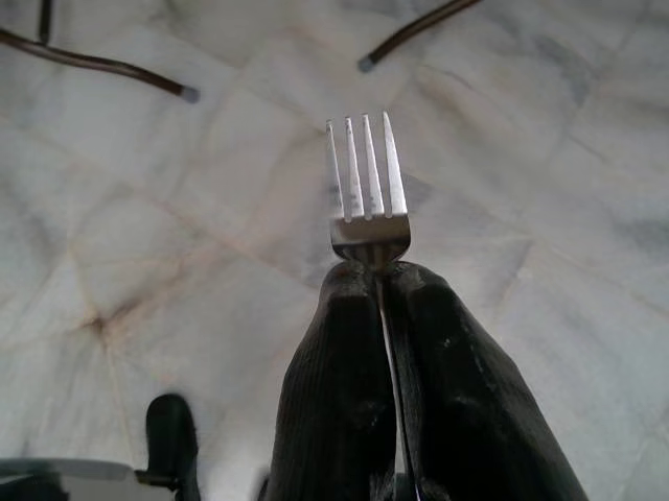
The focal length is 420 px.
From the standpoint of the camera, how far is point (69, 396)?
63.4 centimetres

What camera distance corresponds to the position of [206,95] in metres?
0.781

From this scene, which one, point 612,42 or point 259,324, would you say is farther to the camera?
point 612,42

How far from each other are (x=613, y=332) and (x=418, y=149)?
40.1 cm

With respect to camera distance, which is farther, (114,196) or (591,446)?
(114,196)

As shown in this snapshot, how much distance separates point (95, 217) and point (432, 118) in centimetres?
59.9

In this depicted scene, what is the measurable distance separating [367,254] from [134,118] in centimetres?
81.6

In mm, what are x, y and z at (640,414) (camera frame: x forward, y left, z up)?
(577, -430, -239)

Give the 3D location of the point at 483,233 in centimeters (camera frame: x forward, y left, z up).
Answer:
(65.2, -23.7, 1.6)

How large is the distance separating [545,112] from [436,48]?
0.737 feet

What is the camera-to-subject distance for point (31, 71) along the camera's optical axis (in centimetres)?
83.6

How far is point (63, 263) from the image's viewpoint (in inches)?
27.22

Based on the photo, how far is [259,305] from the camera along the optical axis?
0.651 metres

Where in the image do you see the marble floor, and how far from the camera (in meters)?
[544, 210], 0.659 meters

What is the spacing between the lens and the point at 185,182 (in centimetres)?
71.6

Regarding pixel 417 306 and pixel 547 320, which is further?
pixel 547 320

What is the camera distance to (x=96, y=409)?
62.7cm

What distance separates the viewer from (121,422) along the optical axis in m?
0.620
